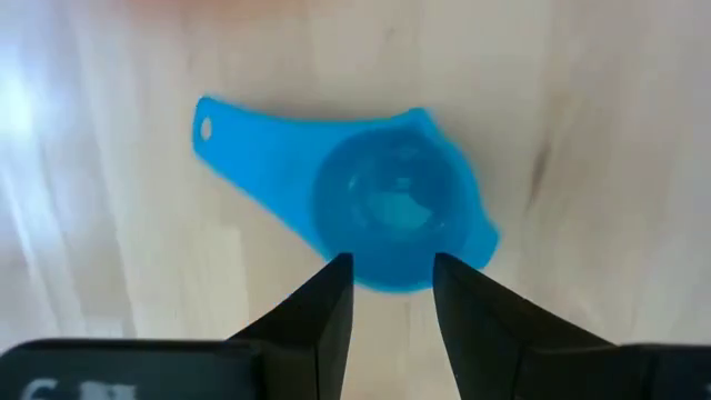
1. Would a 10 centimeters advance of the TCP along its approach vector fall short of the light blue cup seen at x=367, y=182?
No
